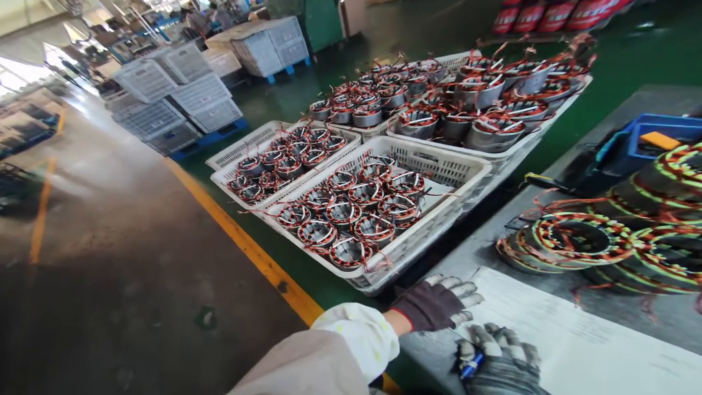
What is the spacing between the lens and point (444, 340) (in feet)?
1.452

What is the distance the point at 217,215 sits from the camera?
1582 mm

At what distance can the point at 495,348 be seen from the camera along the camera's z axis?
396 millimetres

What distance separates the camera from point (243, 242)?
145.0 centimetres

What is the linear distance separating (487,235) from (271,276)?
116.4cm

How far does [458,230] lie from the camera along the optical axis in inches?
50.82

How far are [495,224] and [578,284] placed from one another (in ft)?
0.694

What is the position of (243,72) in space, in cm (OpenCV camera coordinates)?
(-172.3, -259.6, 340.9)

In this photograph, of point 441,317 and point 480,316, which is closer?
point 441,317

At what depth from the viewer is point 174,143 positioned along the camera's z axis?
2195mm

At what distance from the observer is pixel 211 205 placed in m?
1.668

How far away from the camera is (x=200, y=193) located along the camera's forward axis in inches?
70.05

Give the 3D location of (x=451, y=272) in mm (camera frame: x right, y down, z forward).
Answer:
(239, 246, 561)

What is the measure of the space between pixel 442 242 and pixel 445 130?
733 millimetres

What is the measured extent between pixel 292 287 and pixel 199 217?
1.253 m

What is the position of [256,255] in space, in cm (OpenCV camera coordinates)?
(-64.4, 52.3, 134.5)

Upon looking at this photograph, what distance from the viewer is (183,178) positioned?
198.9 cm

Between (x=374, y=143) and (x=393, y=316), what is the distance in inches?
29.69

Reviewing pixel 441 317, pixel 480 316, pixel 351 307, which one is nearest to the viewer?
pixel 351 307

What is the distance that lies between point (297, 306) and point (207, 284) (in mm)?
660

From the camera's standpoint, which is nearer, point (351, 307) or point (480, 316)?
point (351, 307)

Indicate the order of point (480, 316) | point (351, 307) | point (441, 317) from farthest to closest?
point (480, 316)
point (441, 317)
point (351, 307)
